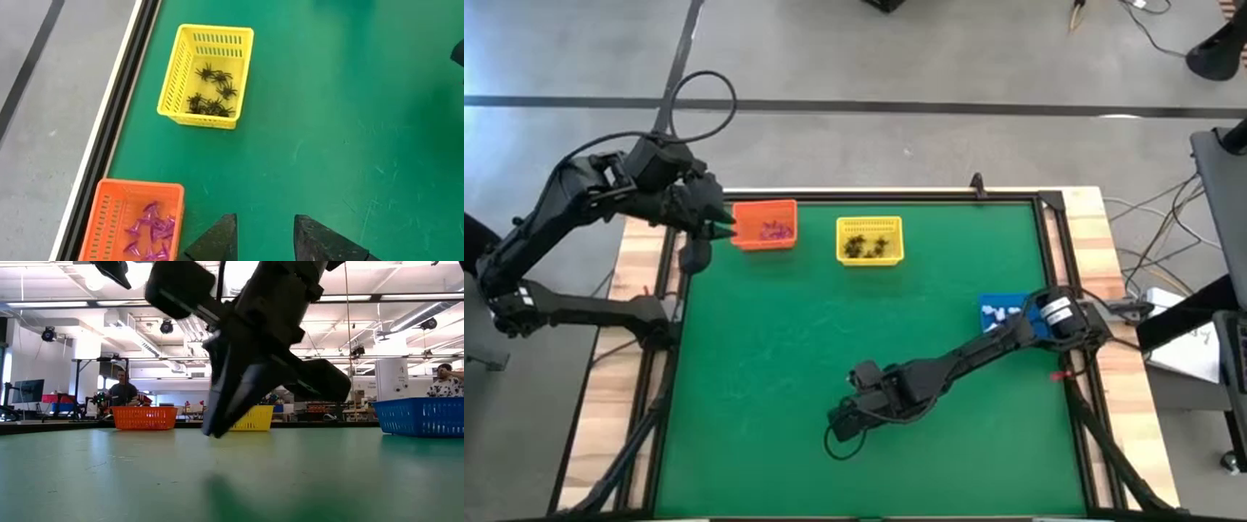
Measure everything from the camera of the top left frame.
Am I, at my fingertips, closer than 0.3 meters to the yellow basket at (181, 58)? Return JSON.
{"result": false}
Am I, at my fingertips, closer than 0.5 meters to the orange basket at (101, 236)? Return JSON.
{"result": true}
